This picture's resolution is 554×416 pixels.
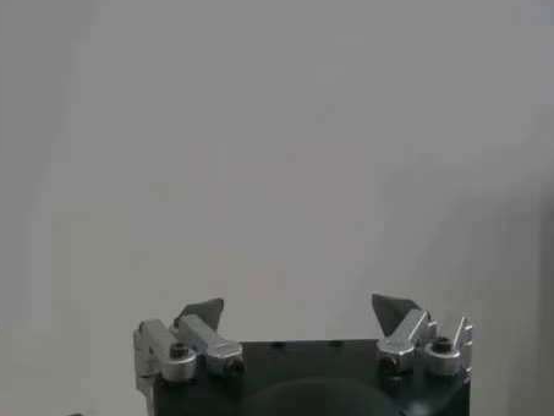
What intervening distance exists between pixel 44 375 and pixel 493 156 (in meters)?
0.714

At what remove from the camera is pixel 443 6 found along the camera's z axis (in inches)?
26.07

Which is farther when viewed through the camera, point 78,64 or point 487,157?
point 487,157

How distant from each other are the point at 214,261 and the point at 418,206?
12.40 inches

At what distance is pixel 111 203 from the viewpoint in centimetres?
52.6

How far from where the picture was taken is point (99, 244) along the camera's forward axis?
0.518m

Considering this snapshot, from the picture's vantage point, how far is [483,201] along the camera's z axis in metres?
0.629

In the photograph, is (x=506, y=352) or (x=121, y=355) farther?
(x=506, y=352)

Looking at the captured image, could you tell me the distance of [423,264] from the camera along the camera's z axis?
1.949 ft

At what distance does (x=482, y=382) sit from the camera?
1.916ft

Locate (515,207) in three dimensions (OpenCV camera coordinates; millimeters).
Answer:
(387, -1, 639)

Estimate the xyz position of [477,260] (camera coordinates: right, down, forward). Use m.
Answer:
(0.312, 0.081, 0.613)

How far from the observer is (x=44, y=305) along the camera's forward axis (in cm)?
49.8

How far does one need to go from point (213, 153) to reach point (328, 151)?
16.5cm

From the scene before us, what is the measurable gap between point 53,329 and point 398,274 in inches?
18.29

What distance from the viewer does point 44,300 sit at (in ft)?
1.637

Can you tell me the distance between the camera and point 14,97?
52.0cm

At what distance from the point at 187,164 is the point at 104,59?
0.577 feet

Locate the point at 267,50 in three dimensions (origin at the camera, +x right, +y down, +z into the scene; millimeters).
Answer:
(-14, -226, 587)

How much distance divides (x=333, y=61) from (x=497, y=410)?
0.578 m

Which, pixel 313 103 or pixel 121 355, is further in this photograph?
pixel 313 103
